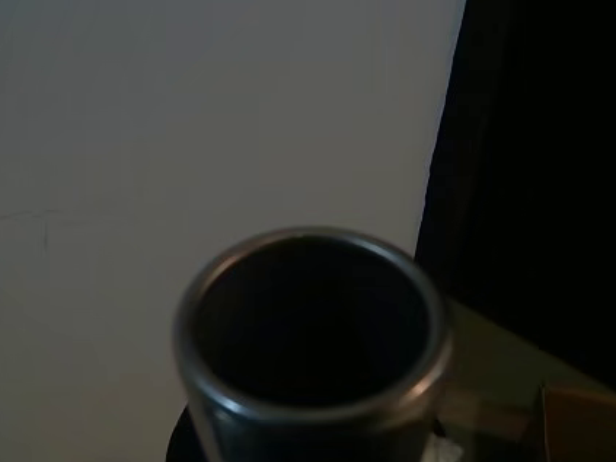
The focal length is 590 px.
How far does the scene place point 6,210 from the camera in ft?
1.052

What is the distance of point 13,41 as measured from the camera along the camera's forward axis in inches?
11.14

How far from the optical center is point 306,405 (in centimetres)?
7.9

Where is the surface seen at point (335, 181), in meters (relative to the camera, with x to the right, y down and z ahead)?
(0.018, -0.032, 0.386)

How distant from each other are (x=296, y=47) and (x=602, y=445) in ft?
2.724

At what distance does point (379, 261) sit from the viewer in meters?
0.070

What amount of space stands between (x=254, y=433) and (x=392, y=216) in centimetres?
36.3

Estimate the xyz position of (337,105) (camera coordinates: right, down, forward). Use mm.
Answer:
(18, -76, 361)

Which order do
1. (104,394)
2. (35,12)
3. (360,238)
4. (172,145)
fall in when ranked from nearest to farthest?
1. (360,238)
2. (35,12)
3. (172,145)
4. (104,394)

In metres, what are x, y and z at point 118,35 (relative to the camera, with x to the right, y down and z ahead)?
(-0.098, -0.101, 0.300)

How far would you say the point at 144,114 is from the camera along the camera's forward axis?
32.3 cm

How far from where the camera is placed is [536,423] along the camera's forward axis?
0.877m

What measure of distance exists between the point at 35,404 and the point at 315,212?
238 mm

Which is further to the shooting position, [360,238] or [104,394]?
[104,394]

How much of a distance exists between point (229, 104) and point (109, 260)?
0.401 ft

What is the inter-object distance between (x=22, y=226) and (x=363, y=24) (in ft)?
0.755

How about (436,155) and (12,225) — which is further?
(436,155)

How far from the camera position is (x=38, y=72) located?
0.293 m

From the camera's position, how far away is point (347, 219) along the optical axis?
1.322 ft

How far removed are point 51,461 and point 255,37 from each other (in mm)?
340

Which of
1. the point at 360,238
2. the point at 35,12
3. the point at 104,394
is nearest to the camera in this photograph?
the point at 360,238

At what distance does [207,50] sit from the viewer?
31.9cm

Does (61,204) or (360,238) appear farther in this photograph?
(61,204)
